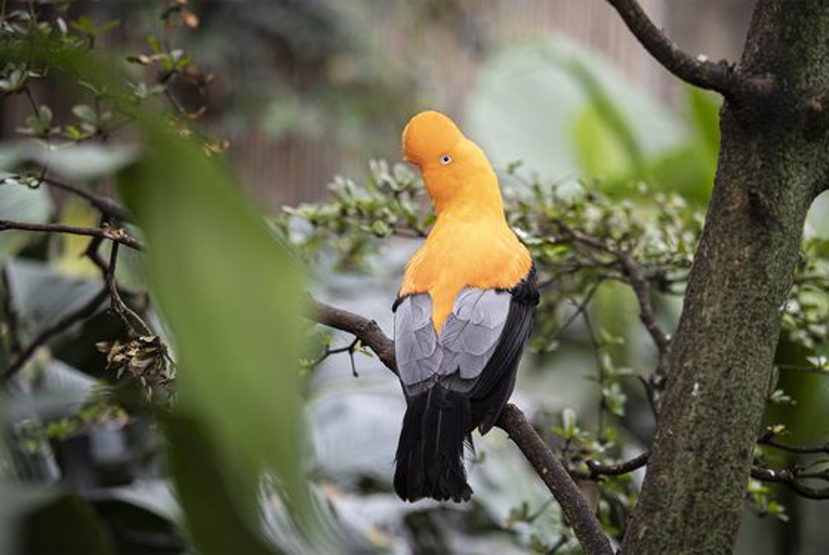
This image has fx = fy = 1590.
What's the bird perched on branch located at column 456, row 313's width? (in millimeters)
104 mm
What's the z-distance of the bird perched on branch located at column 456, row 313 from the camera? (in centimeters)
120.7 cm
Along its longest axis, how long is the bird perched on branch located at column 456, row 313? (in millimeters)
285 mm
